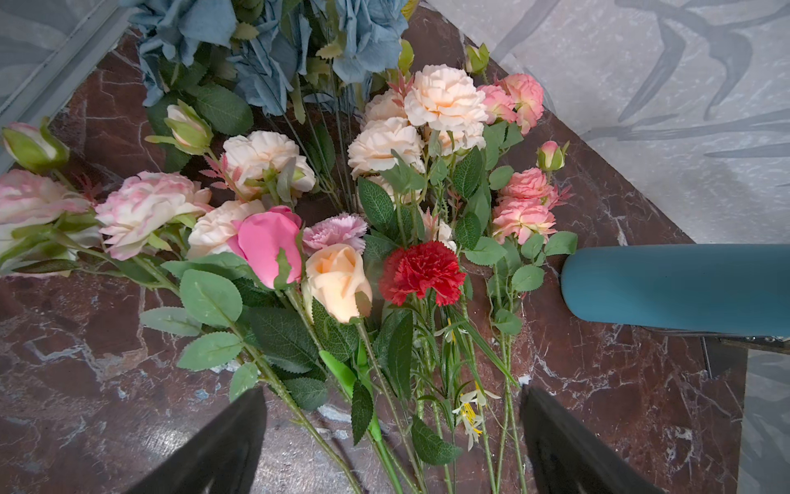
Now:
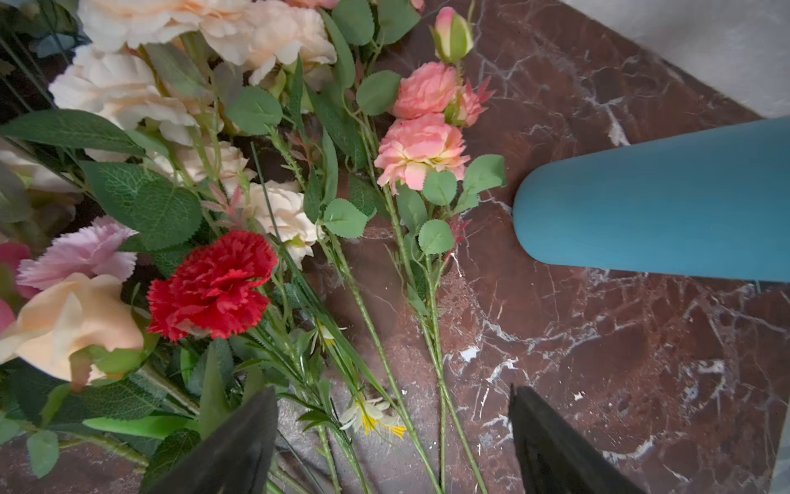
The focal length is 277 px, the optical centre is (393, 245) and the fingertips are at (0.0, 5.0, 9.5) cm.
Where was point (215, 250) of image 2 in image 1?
[429, 249]
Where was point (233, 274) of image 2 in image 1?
[455, 266]
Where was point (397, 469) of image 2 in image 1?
[464, 473]
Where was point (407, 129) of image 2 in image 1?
[524, 204]
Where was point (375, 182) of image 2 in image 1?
[490, 233]
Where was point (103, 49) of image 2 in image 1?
[413, 123]
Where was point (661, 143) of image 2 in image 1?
[665, 248]
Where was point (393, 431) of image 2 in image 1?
[475, 432]
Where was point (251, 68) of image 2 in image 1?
[445, 147]
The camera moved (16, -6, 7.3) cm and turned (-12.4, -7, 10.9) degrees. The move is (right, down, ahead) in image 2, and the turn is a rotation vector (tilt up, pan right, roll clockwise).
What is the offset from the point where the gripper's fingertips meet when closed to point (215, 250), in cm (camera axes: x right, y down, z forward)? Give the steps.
Same point in image 1: (429, 249)
Lens distortion: small
With the camera's turn undone = (429, 249) rotated by (12.4, 7, -10.9) degrees = (460, 177)
Shift in x = 460 - 215 = 245 px
Pixels from centre = 460 - 393 = 67 px
Depth = (focal length · move right - pixels from centre · move ahead) / shift = (277 · 16 - 67 · 7.3) / 245 = (4432 - 489.1) / 245 = 3942.9 / 245 = 16.1 cm
Right of the camera = (x - centre x) · depth / focal length = (215 - 393) · 16.1 / 277 = -10.3 cm
Down from the camera = (y - centre y) · depth / focal length = (250 - 245) · 16.1 / 277 = 0.3 cm
Offset = (right, down, depth) - fingertips = (-10.3, 0.3, 16.1) - (0.0, 5.0, 9.5) = (-10.3, -4.7, 6.6) cm
Between the fingers? no
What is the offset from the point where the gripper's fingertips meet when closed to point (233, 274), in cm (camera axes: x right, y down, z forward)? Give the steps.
Same point in image 1: (455, 266)
Lens distortion: small
With the camera's turn undone = (455, 266) rotated by (12.4, 7, -10.9) degrees = (490, 190)
Shift in x = 490 - 233 = 257 px
Pixels from centre = 490 - 393 = 97 px
Depth = (focal length · move right - pixels from centre · move ahead) / shift = (277 · 16 - 97 · 7.3) / 257 = (4432 - 708.1) / 257 = 3723.9 / 257 = 14.5 cm
Right of the camera = (x - centre x) · depth / focal length = (233 - 393) · 14.5 / 277 = -8.4 cm
Down from the camera = (y - centre y) · depth / focal length = (274 - 245) · 14.5 / 277 = 1.5 cm
Offset = (right, down, depth) - fingertips = (-8.4, 1.5, 14.5) - (0.0, 5.0, 9.5) = (-8.4, -3.5, 5.0) cm
Between the fingers? no
